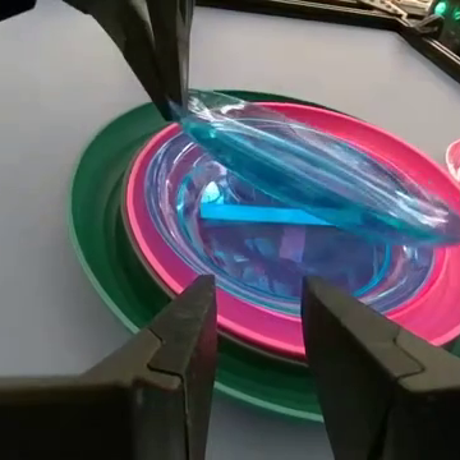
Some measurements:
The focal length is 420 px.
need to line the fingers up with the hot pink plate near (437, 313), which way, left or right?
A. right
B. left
A. right
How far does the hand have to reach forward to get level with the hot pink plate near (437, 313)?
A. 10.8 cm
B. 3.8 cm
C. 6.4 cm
C. 6.4 cm
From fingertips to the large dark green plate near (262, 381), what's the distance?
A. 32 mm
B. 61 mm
B. 61 mm
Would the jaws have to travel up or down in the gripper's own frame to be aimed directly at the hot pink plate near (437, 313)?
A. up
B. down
B. down
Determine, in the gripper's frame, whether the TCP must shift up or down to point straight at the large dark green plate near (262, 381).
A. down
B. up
A. down
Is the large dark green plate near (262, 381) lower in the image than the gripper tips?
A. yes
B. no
A. yes
